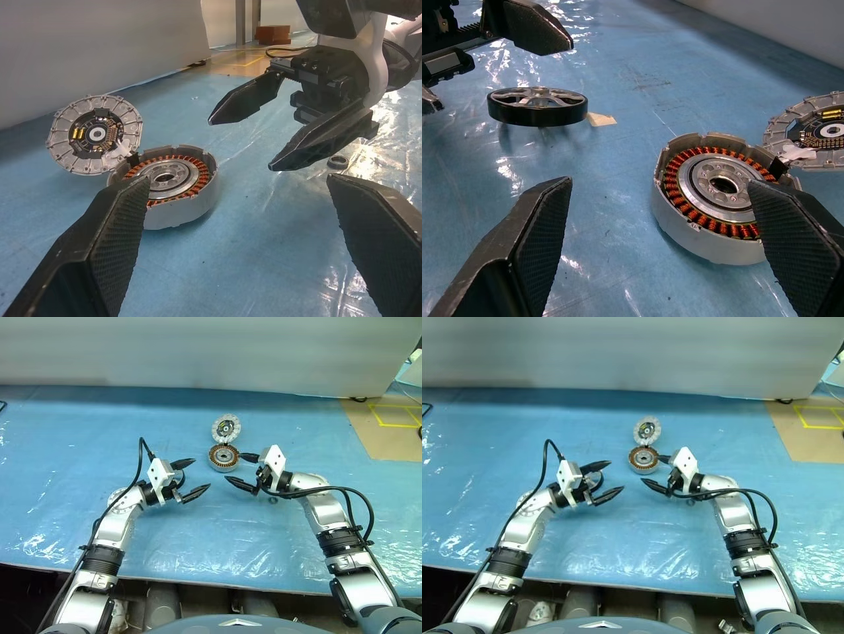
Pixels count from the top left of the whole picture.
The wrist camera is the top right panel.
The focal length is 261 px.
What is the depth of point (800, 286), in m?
0.07
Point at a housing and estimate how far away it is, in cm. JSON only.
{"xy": [712, 191], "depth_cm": 15.1}
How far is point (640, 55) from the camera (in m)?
0.38
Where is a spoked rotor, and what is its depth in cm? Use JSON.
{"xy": [537, 105], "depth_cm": 20.3}
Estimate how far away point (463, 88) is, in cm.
26.9
